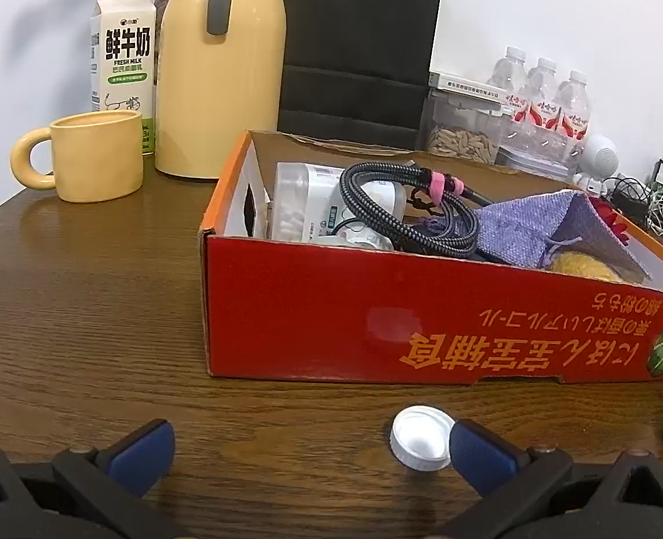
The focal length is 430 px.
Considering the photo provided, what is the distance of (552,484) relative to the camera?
0.074m

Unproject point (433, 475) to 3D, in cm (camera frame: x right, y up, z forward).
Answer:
(4.2, -8.2, 15.7)

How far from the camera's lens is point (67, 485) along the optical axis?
0.070 metres

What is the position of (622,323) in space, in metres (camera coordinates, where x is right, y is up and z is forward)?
(0.159, -0.025, 0.196)

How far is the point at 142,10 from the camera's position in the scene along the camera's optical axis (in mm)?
431

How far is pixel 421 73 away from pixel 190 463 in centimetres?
53.5

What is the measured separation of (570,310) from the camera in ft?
0.610

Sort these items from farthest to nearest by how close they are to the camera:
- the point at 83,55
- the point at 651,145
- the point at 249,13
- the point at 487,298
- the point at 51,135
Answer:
the point at 651,145 > the point at 83,55 > the point at 249,13 > the point at 51,135 > the point at 487,298

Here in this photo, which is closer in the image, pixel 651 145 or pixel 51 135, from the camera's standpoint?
pixel 51 135

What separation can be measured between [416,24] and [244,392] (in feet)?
1.680

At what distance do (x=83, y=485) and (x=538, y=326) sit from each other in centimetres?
19.2

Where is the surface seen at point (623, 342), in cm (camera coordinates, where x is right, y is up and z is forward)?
(16.7, -3.6, 20.4)

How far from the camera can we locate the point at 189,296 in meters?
0.247

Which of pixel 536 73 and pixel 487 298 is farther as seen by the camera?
pixel 536 73

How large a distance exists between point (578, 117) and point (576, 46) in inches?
5.60

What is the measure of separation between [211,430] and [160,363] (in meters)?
0.050

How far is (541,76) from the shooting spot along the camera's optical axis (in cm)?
61.6

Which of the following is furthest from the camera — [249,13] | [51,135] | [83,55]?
[83,55]

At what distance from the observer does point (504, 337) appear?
0.190 m

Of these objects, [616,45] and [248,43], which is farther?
[616,45]

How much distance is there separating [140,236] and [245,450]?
21.6cm

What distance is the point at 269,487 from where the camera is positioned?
14.4cm

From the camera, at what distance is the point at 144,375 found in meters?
0.184
